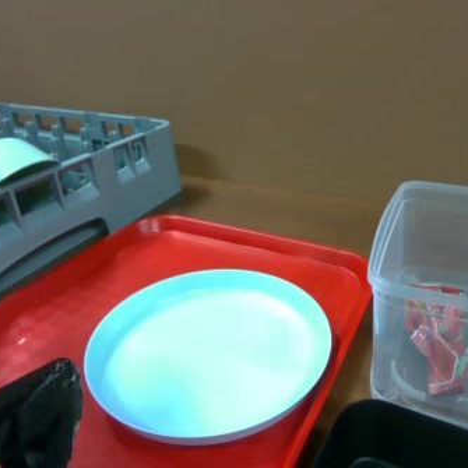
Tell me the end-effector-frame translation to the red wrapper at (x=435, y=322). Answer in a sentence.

You'd move 0.082 m to the right, 0.102 m down and 0.152 m forward.

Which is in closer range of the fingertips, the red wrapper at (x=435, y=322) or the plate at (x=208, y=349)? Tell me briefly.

the red wrapper

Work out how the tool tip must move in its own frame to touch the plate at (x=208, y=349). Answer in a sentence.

Go 0.073 m to the left, 0.177 m down and 0.212 m forward.

